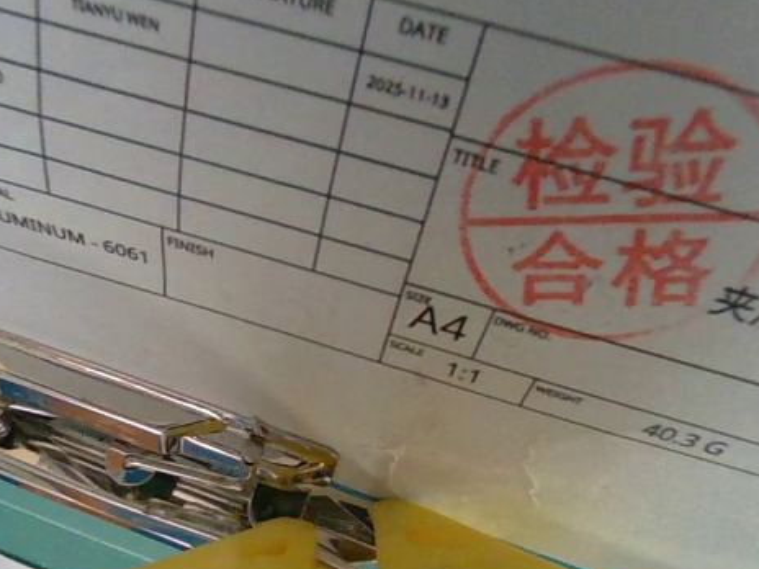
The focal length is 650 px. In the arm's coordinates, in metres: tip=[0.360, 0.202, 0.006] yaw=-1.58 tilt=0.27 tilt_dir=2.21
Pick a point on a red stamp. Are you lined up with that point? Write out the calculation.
Red stamp: pixel (637, 198)
Where the gripper would land: (346, 535)
Error right in the image ≈ 0.024 m
Error up in the image ≈ 0.058 m
Image right, in the arm's axes = (cos(yaw), sin(yaw)) = (cos(-1.58), sin(-1.58)) = (-0.009, -1.000)
Image up, in the arm's axes = (-sin(yaw), cos(yaw)) = (1.000, -0.009)
Move = error right * image right + error up * image up = 0.024 * (-0.009, -1.000) + 0.058 * (1.000, -0.009) = (0.058, -0.025) m
Target = tip + move = (0.360, 0.202) + (0.058, -0.025) = (0.418, 0.177) m
Distance to move = sqrt(0.058^2 + (-0.025)^2) = 0.063 m
Lined up (within 0.02 m)? 0.063 >= 0.02, so no
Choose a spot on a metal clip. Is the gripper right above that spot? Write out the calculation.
Metal clip: pixel (161, 461)
Where the gripper would land: (346, 535)
Error right in the image ≈ -0.026 m
Error up in the image ≈ 0.012 m
Image right, in the arm's axes = (cos(yaw), sin(yaw)) = (cos(-1.58), sin(-1.58)) = (-0.009, -1.000)
Image up, in the arm's axes = (-sin(yaw), cos(yaw)) = (1.000, -0.009)
Move = error right * image right + error up * image up = -0.026 * (-0.009, -1.000) + 0.012 * (1.000, -0.009) = (0.012, 0.026) m
Target = tip + move = (0.360, 0.202) + (0.012, 0.026) = (0.372, 0.228) m
Distance to move = sqrt(0.012^2 + 0.026^2) = 0.029 m
Lined up (within 0.02 m)? 0.029 >= 0.02, so no
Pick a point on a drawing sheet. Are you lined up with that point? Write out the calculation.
Drawing sheet: pixel (476, 200)
Where the gripper would land: (346, 535)
Error right in the image ≈ 0.011 m
Error up in the image ≈ 0.057 m
Image right, in the arm's axes = (cos(yaw), sin(yaw)) = (cos(-1.58), sin(-1.58)) = (-0.009, -1.000)
Image up, in the arm's axes = (-sin(yaw), cos(yaw)) = (1.000, -0.009)
Move = error right * image right + error up * image up = 0.011 * (-0.009, -1.000) + 0.057 * (1.000, -0.009) = (0.057, -0.012) m
Target = tip + move = (0.360, 0.202) + (0.057, -0.012) = (0.417, 0.190) m
Distance to move = sqrt(0.057^2 + (-0.012)^2) = 0.058 m
Lined up (within 0.02 m)? 0.058 >= 0.02, so no
